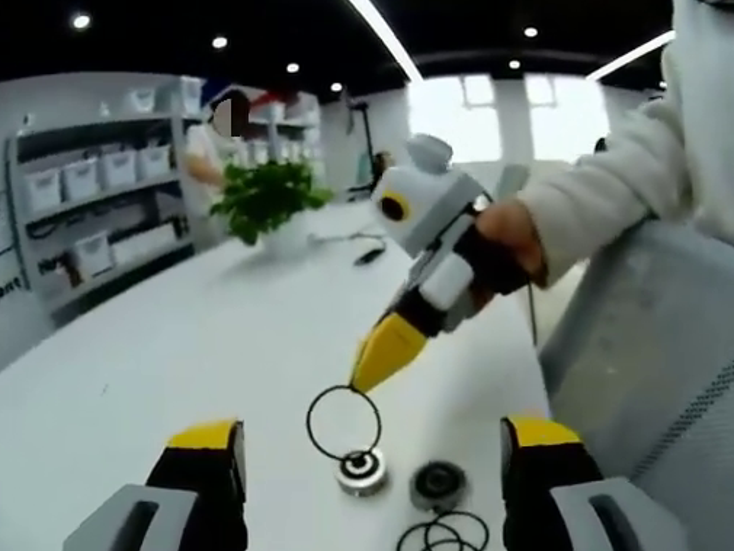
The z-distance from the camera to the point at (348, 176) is 4.82 metres.
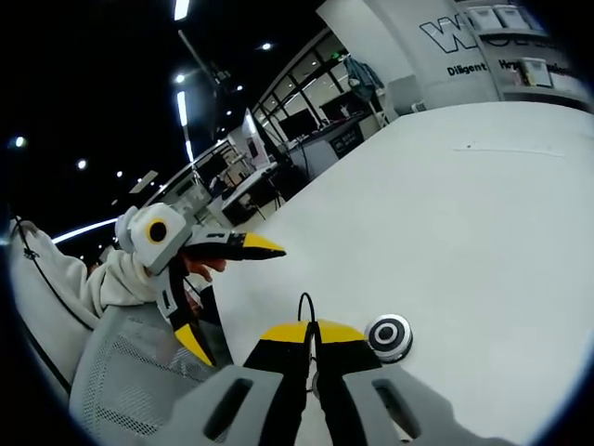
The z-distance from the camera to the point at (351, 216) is 0.35 metres.
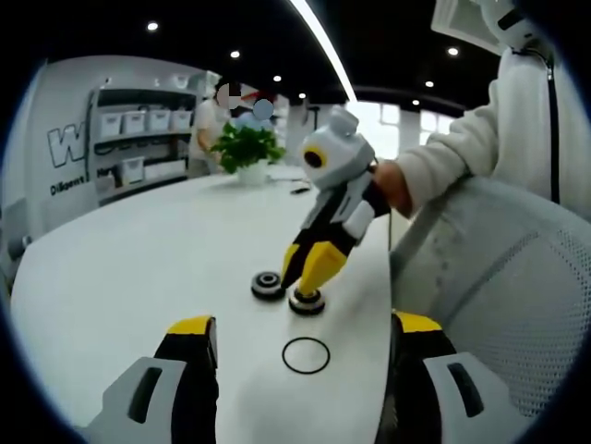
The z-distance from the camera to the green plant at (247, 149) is 0.80 metres.
